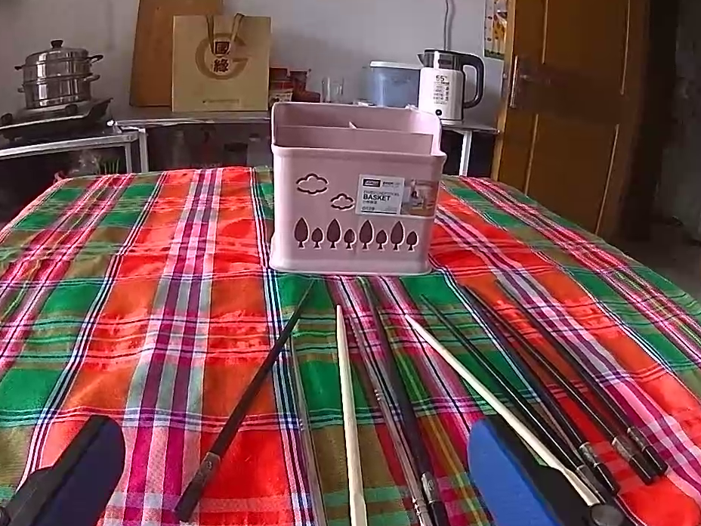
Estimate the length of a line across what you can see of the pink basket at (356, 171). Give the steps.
Real span ≈ 13.7 cm
Opposite edges: (274, 187), (436, 192)
Span in the image = √((436 − 274)² + (192 − 187)²) = 162 px
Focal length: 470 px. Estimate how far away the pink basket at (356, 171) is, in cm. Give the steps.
Depth = focal length × real span ÷ span in the image = 470 × 13.7 ÷ 162 = 39.7 cm
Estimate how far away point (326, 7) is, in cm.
150.6
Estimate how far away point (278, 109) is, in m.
0.418
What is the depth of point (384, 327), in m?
0.326
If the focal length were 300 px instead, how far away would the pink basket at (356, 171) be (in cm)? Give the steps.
Depth = focal length × real span ÷ span in the image = 300 × 13.7 ÷ 162 = 25.4 cm
